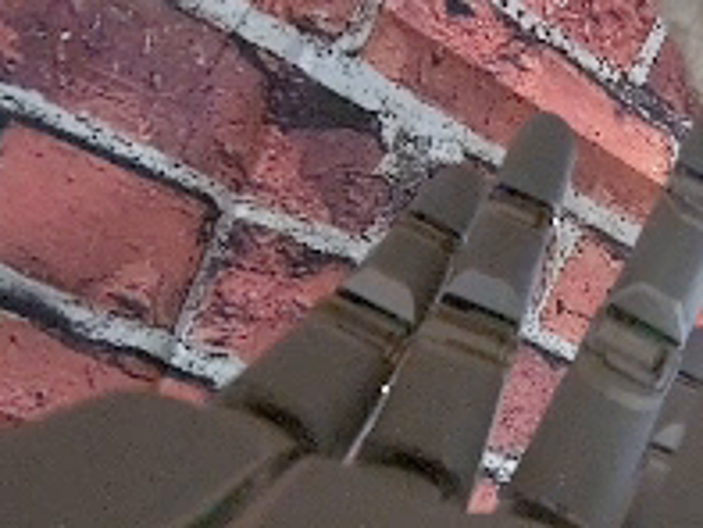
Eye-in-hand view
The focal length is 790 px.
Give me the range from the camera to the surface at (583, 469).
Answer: Looks like 10.5 centimetres.
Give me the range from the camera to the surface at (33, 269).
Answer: Looks like 41.5 centimetres.
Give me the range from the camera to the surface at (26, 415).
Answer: Looks like 41.9 centimetres.
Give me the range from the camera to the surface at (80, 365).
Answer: Looks like 41.7 centimetres.
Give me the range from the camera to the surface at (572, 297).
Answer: Looks like 43.4 centimetres.
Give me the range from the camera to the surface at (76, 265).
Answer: Looks like 41.5 centimetres.
